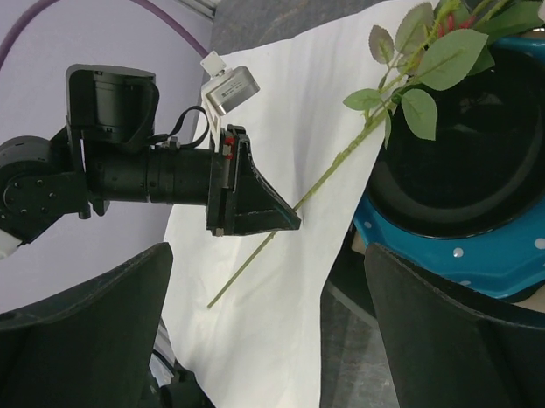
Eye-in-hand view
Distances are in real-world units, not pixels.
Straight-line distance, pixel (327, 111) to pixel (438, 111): 12.3 centimeters.
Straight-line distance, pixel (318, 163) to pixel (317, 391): 23.4 centimeters.
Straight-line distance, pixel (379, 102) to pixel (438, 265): 14.1 centimeters.
